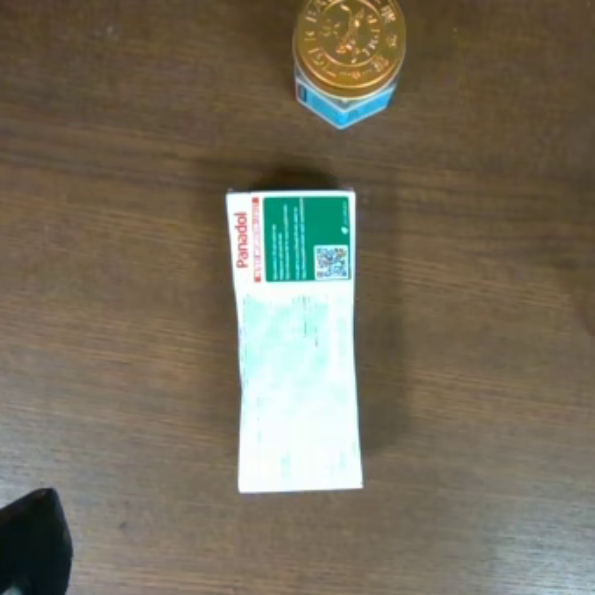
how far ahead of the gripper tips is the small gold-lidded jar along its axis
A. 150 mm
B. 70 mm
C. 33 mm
A
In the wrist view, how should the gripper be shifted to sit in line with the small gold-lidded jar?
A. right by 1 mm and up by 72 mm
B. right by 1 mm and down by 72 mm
A
